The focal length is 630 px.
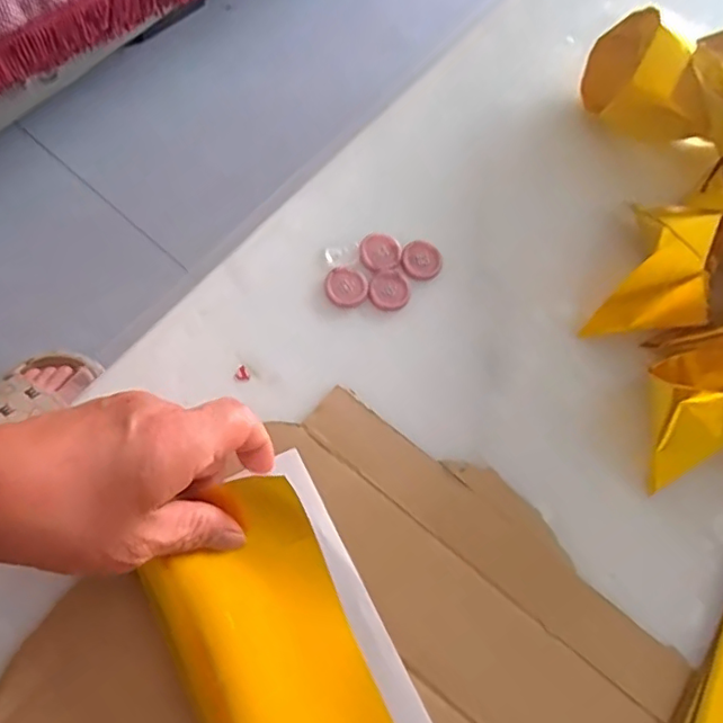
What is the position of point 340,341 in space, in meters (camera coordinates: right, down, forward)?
(-0.013, -0.011, 0.368)

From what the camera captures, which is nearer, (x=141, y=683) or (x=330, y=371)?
(x=141, y=683)

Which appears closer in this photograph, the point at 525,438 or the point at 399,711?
the point at 399,711

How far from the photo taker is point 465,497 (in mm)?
348

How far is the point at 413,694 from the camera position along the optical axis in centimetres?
30.3

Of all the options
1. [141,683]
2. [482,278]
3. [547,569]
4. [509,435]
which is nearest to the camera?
[141,683]

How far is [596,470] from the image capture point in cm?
36.6

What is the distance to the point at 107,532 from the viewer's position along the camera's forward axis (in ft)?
0.738

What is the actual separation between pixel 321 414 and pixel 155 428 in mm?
119

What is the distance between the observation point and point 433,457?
351mm

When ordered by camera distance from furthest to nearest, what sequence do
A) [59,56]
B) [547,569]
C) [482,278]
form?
[59,56] → [482,278] → [547,569]

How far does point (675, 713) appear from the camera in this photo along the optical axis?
315mm

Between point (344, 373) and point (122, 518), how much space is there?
163mm

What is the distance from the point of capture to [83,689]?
28.3cm

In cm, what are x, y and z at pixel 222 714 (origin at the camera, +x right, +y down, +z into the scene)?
(-6.9, 17.5, 29.8)

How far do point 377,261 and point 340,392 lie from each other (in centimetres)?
8.8

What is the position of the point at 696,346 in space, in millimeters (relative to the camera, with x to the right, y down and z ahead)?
(191, -7, 375)

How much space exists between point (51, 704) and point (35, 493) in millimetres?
132

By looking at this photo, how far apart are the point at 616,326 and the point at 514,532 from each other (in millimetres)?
136

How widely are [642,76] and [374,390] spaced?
26.2cm

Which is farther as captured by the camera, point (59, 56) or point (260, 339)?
point (59, 56)

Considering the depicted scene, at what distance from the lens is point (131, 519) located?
0.754 feet

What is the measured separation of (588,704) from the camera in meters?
0.307
